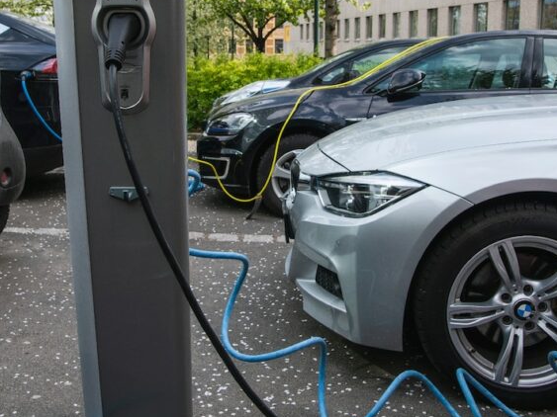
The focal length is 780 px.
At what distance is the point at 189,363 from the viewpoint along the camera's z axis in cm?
228

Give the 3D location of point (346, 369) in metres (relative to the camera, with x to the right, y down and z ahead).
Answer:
(0.30, 0.70, 3.38)

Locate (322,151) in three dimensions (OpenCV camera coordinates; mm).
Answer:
(209, -273, 3752)

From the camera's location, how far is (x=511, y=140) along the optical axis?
3015mm

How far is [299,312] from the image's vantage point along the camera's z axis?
13.4ft

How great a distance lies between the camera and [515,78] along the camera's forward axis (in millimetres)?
6429

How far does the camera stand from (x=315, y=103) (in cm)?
649

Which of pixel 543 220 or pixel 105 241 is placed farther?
pixel 543 220

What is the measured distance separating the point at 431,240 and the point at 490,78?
3.94 m

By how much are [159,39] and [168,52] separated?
0.14 ft

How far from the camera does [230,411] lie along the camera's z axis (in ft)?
9.79

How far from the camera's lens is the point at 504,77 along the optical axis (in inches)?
254

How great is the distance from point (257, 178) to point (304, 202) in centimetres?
305

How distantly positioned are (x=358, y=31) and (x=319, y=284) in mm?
49348

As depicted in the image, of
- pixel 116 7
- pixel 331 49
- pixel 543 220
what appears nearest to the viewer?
pixel 116 7

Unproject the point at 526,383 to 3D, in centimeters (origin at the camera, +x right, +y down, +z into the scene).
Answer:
(95, 67, 296)

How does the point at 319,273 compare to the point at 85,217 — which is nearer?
the point at 85,217

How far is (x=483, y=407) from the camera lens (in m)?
3.00

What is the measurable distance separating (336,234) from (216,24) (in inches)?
1745

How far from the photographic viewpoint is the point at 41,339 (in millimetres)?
3732

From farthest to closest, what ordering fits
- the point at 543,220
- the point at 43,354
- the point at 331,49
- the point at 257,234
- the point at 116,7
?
1. the point at 331,49
2. the point at 257,234
3. the point at 43,354
4. the point at 543,220
5. the point at 116,7

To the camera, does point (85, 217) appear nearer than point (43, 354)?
Yes

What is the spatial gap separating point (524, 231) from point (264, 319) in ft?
5.09
